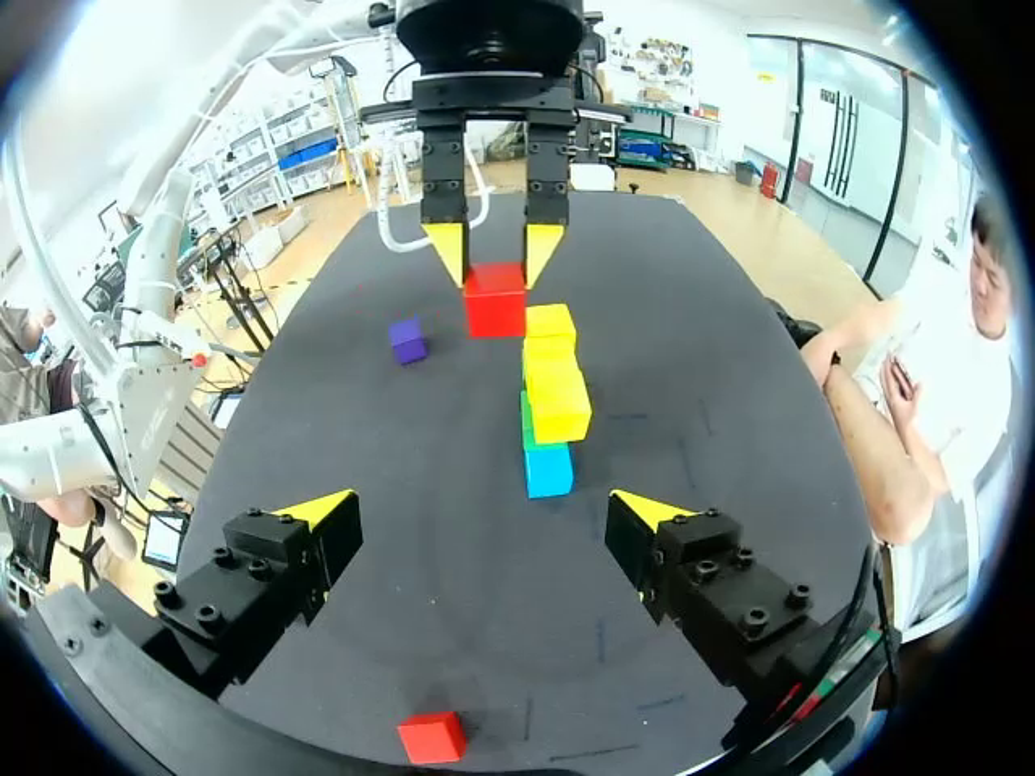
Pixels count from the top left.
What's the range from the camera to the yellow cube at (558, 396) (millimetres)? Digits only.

185

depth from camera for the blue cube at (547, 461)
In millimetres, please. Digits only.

221

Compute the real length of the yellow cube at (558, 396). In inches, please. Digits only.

2

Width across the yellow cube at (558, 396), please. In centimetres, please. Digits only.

3

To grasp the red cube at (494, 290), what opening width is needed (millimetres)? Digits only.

30

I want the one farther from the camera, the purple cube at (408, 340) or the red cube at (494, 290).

purple cube

